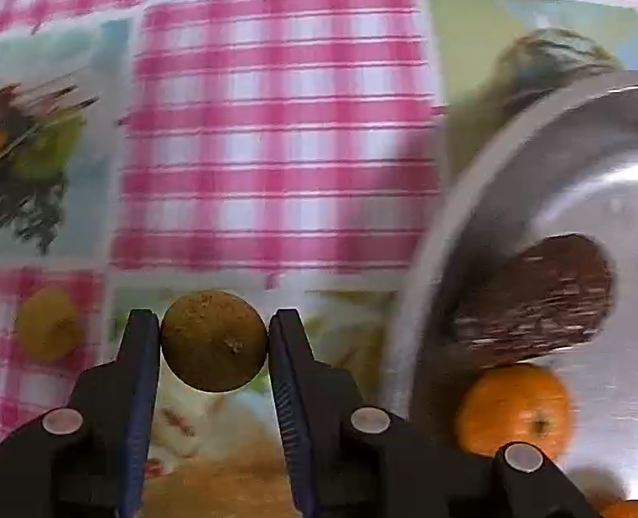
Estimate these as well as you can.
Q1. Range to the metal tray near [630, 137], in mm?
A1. 171

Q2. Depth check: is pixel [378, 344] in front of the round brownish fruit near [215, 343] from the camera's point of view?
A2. No

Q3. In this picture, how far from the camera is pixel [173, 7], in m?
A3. 0.208

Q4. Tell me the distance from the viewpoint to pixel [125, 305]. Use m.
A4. 0.179

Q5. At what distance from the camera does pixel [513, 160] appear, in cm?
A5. 15.6

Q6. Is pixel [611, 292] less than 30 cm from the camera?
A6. Yes

